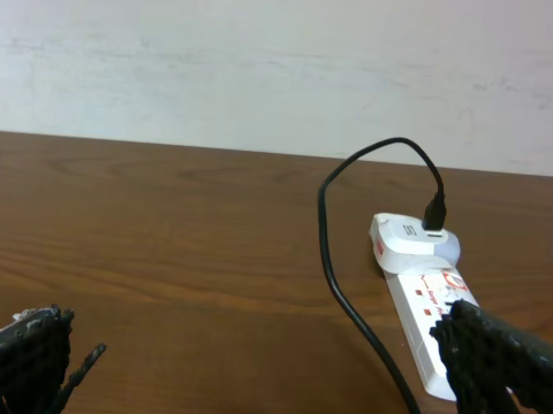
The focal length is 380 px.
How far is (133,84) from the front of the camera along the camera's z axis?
554 mm

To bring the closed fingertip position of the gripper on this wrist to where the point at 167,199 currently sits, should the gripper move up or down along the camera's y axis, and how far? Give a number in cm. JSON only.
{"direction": "up", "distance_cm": 4.4}

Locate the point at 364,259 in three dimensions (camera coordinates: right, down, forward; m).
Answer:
(0.090, 0.054, 0.395)

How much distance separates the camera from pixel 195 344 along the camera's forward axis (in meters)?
0.29

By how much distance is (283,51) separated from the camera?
1.760ft

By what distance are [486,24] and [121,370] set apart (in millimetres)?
598

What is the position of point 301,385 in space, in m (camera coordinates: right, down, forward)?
(0.017, 0.127, 0.267)

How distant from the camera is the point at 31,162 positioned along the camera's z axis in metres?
0.51

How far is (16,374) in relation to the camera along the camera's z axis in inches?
2.80

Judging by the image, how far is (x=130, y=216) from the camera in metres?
0.42

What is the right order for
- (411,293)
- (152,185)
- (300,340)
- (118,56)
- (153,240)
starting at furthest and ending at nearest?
(118,56) > (152,185) > (153,240) > (411,293) > (300,340)

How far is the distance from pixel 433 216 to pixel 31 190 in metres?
0.47

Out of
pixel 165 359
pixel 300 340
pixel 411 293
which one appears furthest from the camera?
pixel 411 293

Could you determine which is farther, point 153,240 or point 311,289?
point 153,240

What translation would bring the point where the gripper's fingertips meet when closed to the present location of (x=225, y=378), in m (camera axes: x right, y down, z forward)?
(-0.029, 0.088, 0.170)

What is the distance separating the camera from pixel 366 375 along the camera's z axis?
0.916ft

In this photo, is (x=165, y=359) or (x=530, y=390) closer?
(x=530, y=390)

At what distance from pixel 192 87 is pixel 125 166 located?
0.16 meters

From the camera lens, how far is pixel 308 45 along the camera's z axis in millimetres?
533

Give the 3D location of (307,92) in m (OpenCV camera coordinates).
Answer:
(0.045, -0.173, 0.567)

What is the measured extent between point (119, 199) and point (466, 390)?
0.44 metres

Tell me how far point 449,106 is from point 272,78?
27.0cm

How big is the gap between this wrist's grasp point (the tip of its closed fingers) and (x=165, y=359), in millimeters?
208

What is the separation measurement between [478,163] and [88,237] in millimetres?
589

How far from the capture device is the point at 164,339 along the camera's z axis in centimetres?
28.7

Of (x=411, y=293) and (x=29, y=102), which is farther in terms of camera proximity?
(x=29, y=102)

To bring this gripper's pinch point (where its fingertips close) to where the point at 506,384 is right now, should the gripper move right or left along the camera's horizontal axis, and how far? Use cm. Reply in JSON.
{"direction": "right", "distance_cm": 5.0}
